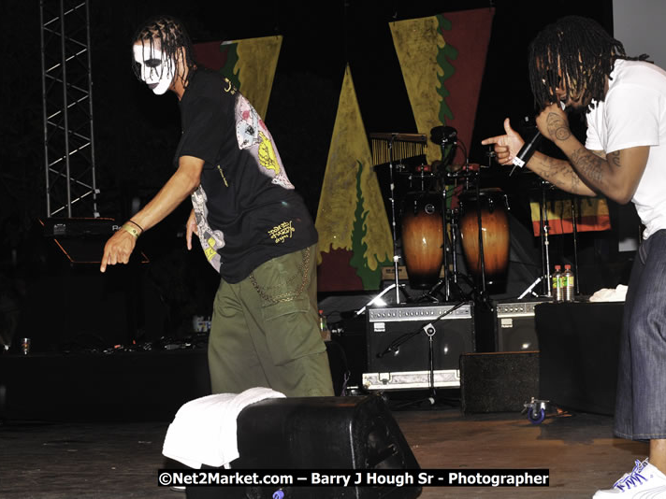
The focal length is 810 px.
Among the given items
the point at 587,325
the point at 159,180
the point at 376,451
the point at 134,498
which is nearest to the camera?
the point at 376,451

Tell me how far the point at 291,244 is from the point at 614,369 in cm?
225

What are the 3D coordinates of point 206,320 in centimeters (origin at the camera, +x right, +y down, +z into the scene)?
(-142, 80, 912)

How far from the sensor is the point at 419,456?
430 centimetres

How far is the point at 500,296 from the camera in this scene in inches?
365

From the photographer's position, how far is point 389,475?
7.48 ft

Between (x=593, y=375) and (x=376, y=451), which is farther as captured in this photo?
(x=593, y=375)

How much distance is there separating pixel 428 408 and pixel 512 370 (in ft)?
3.73

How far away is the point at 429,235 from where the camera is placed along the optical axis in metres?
8.12

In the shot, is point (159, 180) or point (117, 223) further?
point (159, 180)

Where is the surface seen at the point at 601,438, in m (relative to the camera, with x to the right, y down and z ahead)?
(1.50, 1.06, 4.54)

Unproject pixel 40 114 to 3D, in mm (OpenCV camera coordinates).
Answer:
(-3560, -1646, 9910)

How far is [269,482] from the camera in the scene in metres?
2.31

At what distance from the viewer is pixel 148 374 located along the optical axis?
665 cm

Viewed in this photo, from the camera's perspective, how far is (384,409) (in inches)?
92.4

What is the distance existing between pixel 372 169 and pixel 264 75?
5.08 ft

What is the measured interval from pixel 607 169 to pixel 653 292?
1.35ft

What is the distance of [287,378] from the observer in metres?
2.92

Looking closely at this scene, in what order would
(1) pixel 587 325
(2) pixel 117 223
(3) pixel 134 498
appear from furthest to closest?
(2) pixel 117 223, (1) pixel 587 325, (3) pixel 134 498

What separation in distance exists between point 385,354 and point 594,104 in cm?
443

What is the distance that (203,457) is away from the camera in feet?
7.91

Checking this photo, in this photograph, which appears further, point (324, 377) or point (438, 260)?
point (438, 260)

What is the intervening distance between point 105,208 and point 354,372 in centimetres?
378
